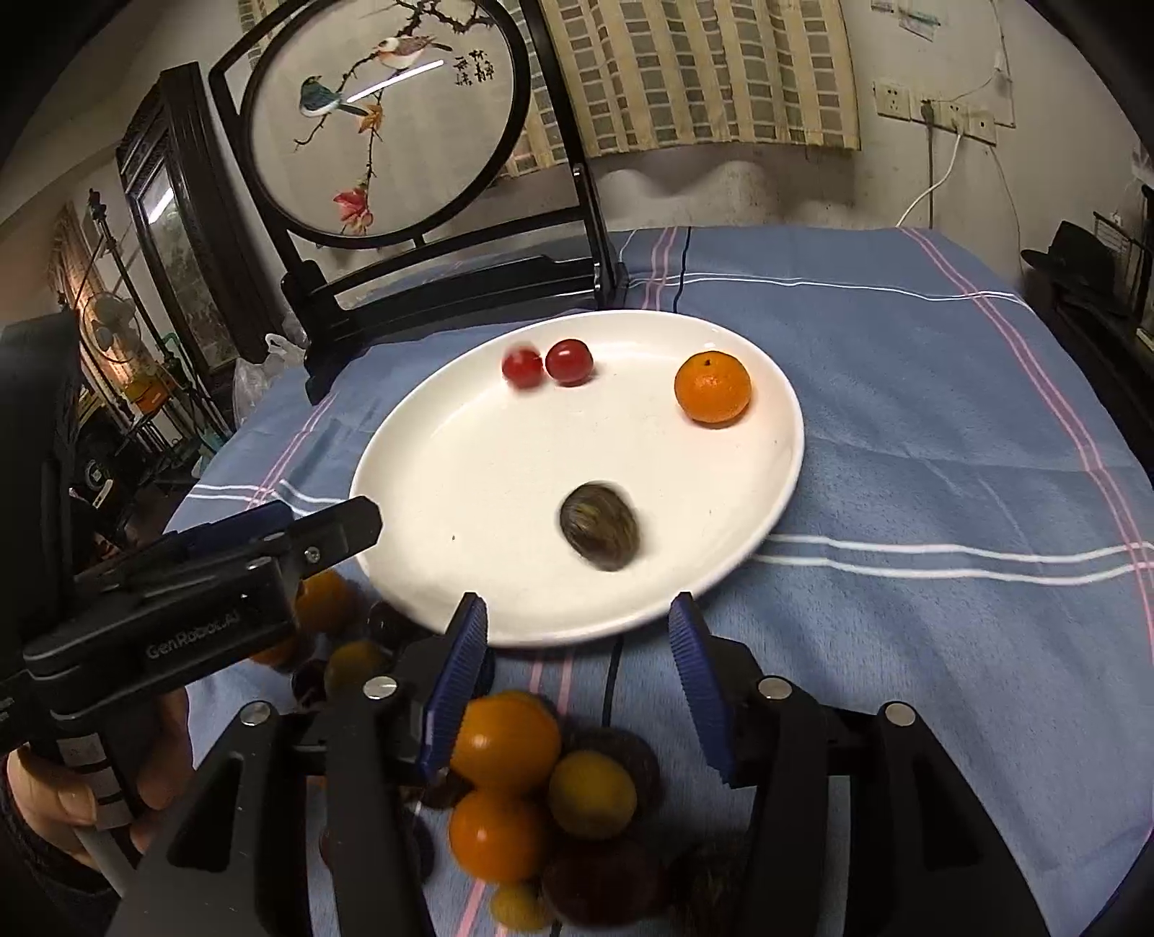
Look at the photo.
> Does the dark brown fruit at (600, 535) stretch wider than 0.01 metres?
Yep.
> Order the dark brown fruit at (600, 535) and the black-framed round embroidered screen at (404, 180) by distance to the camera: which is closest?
The dark brown fruit.
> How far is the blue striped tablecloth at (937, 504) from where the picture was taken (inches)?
Roughly 7.0 inches.
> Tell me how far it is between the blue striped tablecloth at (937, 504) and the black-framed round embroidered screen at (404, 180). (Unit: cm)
Roughly 47.8 centimetres.
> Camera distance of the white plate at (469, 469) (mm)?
Roughly 272 millimetres.
